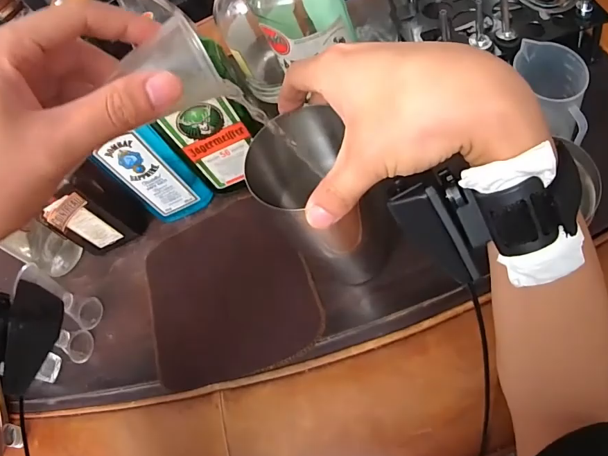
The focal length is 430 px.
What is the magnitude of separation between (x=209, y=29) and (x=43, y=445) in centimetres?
54.3

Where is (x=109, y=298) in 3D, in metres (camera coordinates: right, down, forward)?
(-0.227, 0.089, 0.466)

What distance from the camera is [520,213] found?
170 mm

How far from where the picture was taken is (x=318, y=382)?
35.6cm

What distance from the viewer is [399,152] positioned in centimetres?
18.7

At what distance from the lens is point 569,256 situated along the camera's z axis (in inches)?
6.83

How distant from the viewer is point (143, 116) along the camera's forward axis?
156 millimetres

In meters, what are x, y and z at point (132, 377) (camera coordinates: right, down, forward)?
(-0.177, 0.164, 0.410)

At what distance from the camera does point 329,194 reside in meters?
0.227

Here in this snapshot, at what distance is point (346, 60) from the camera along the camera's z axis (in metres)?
0.195

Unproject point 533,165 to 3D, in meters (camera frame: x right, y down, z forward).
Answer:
(0.097, -0.023, 0.160)

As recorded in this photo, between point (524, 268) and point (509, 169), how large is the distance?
5.3cm

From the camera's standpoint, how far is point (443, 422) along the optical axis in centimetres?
31.0

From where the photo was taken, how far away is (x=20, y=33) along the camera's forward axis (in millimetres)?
124
